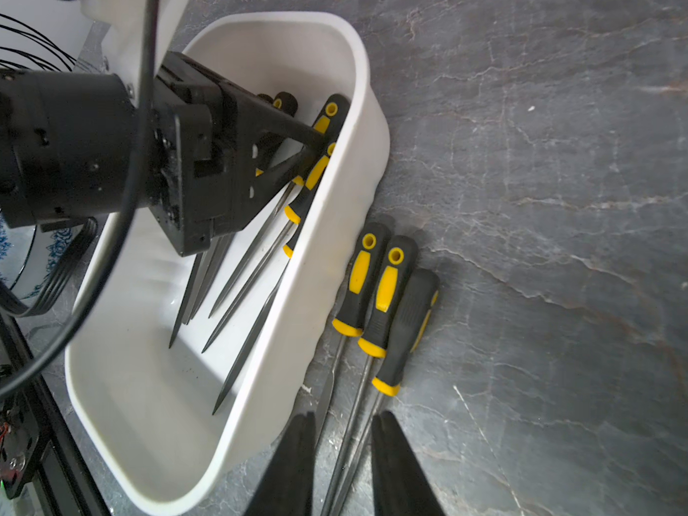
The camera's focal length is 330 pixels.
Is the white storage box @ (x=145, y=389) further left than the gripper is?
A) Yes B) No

A)

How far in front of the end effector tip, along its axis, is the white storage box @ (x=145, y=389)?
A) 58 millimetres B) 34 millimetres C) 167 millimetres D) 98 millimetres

D)

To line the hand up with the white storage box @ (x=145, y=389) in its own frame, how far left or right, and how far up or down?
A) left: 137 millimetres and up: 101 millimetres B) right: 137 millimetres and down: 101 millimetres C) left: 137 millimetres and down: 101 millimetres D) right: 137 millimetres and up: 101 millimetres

C)

